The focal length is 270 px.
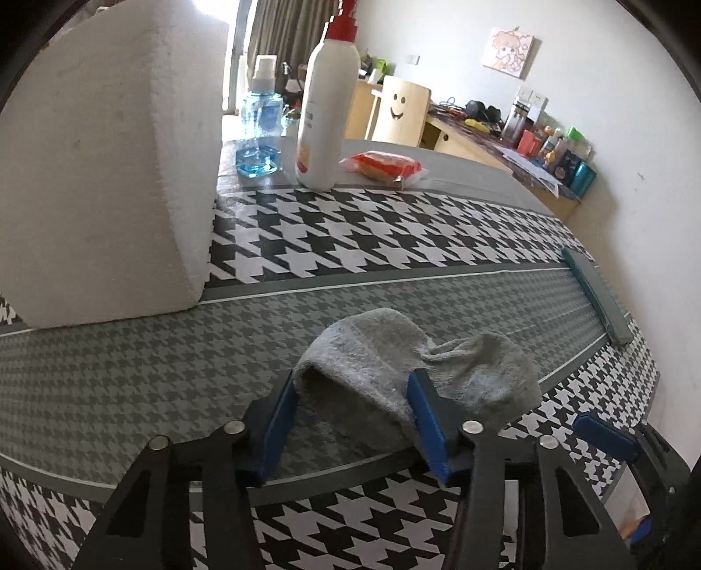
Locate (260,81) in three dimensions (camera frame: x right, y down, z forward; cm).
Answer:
(-8.4, -20.3, 17.1)

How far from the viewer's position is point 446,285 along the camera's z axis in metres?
0.195

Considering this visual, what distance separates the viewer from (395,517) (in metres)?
0.095

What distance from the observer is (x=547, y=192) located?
1.882 ft

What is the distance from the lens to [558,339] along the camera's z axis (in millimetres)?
189

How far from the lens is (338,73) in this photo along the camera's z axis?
15.5cm

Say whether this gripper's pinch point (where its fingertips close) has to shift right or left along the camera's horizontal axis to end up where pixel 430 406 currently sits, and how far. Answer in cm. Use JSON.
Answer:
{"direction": "right", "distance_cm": 2.8}

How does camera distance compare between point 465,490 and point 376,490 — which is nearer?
point 465,490

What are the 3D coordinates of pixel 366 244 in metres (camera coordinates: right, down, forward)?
(0.011, -0.046, 0.204)

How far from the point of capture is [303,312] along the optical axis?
15.5 cm

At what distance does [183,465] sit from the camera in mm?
58

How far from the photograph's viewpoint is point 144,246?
9.3cm

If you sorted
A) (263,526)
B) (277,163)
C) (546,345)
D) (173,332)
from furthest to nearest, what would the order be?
1. (277,163)
2. (546,345)
3. (173,332)
4. (263,526)

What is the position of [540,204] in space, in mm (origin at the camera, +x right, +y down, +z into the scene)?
(378, -202, 418)

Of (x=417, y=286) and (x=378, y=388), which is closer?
(x=378, y=388)

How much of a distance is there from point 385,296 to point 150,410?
0.155 meters

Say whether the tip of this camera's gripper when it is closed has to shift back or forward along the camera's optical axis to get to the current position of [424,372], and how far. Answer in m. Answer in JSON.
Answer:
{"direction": "back", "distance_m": 0.020}

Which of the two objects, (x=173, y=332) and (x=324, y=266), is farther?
(x=324, y=266)

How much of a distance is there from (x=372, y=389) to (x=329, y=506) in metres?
0.060

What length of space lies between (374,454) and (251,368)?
0.242 feet

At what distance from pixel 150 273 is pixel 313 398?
0.331 feet

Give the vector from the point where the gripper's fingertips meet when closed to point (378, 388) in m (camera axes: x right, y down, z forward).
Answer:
(0.010, -0.004, -0.033)

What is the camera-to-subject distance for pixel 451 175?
35.3 centimetres

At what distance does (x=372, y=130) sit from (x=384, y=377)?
139.7 centimetres

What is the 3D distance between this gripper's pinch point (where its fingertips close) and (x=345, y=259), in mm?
89

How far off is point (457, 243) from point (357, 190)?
0.112 metres

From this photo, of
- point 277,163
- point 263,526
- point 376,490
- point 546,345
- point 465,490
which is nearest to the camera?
point 465,490
